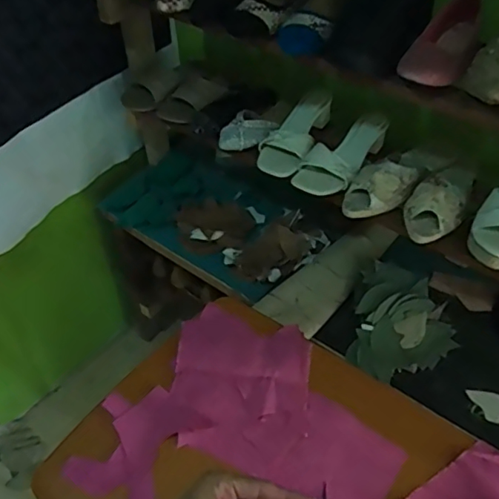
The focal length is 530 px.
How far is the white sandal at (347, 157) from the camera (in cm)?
98.2
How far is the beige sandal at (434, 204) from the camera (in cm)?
90.5
